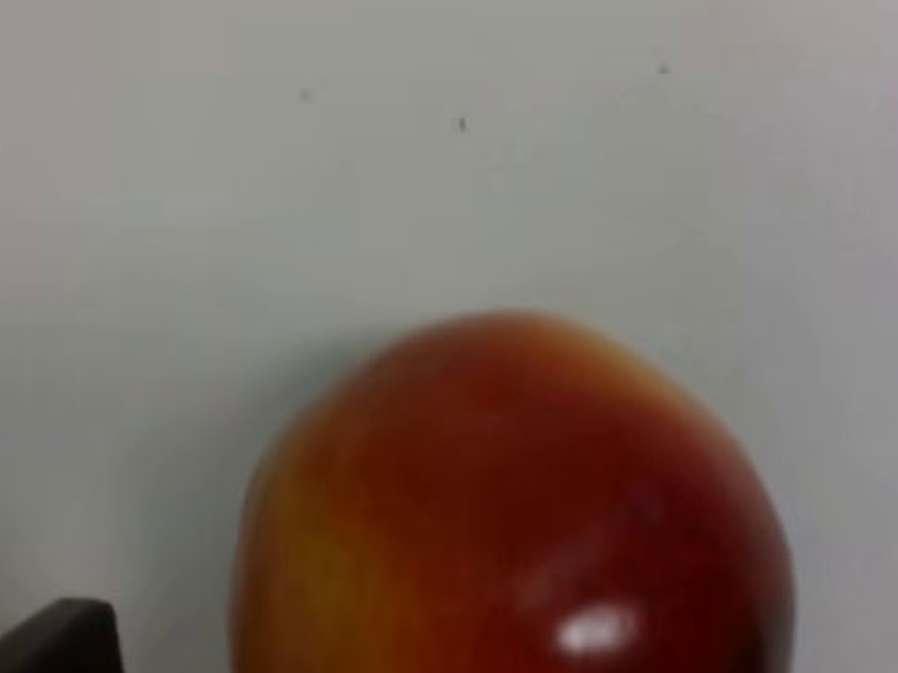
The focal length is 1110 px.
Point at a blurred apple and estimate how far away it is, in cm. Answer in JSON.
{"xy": [510, 583], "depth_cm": 10.8}
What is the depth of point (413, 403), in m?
0.119
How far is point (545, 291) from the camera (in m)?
0.170
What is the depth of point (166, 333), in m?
0.170
